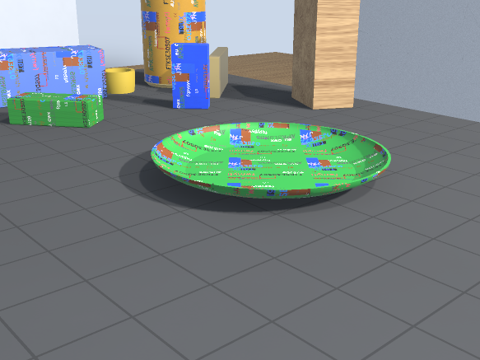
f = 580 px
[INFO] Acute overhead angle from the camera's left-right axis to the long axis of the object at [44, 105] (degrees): 9
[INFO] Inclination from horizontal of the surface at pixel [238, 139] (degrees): 23
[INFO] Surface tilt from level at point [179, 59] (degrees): 90
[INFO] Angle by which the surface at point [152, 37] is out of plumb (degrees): 0
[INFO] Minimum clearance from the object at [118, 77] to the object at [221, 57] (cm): 8
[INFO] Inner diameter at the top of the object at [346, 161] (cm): 15
